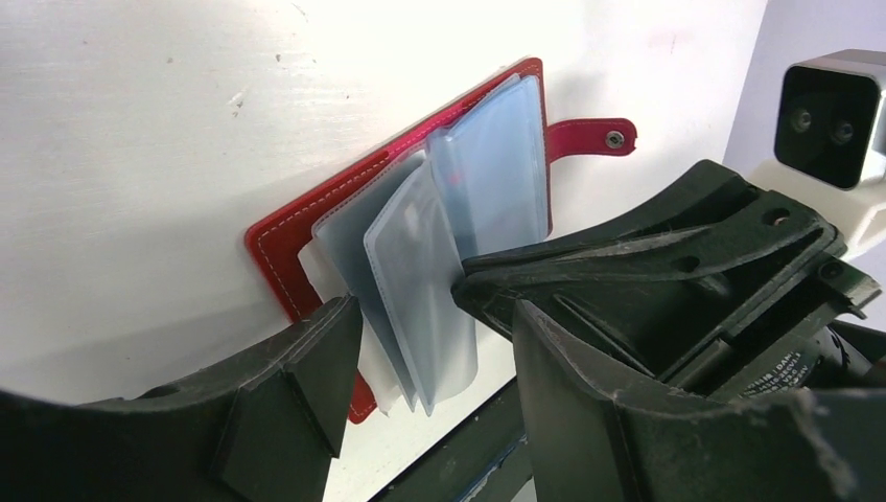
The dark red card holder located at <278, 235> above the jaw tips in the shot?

yes

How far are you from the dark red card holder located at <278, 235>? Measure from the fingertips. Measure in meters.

0.05 m

